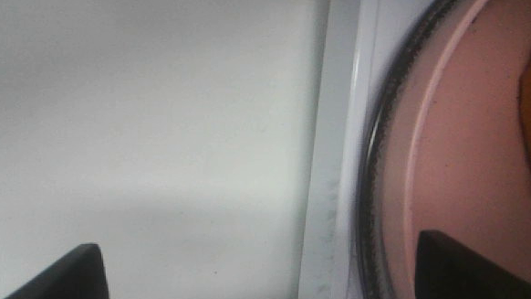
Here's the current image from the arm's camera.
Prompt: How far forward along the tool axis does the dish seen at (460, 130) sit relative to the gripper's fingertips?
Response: 8.0 cm

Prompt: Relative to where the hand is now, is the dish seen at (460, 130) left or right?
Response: right

